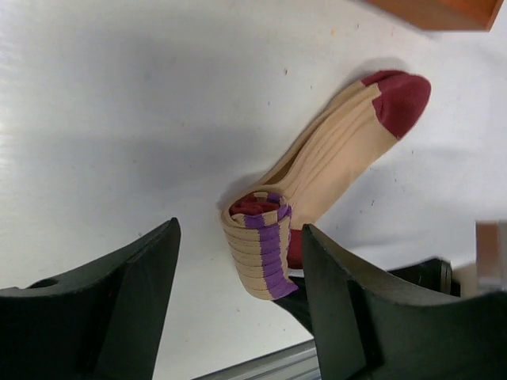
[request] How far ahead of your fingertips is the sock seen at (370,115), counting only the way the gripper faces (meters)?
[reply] Approximately 0.123 m.
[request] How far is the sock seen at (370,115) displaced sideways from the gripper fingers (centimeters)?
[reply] Right: 9.8 cm.
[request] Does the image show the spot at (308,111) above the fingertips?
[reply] Yes.
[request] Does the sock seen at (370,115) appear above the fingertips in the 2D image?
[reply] Yes.
